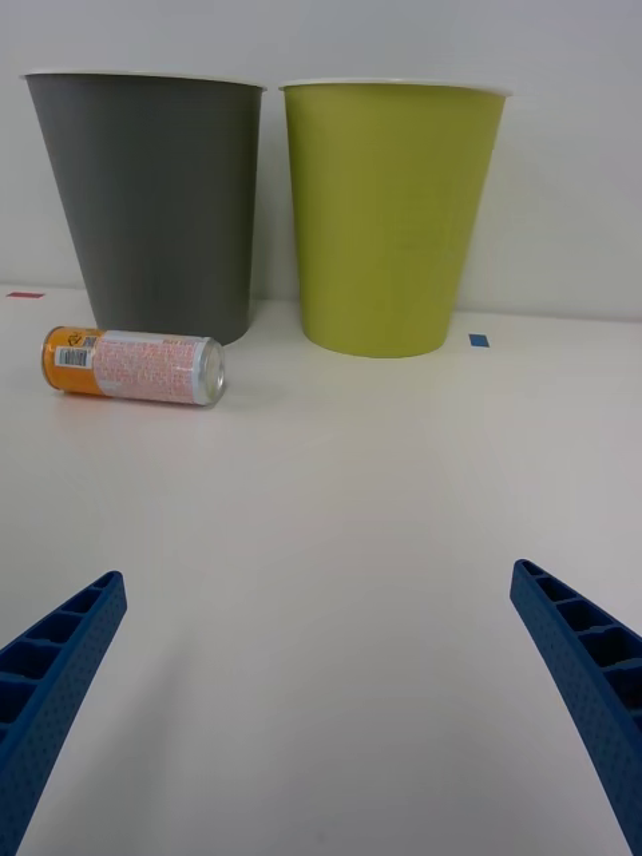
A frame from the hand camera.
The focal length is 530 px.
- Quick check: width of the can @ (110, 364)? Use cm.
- 5.0 centimetres.
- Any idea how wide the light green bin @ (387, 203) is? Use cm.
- 16.7 centimetres.
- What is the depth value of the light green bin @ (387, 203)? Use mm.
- 439 millimetres.
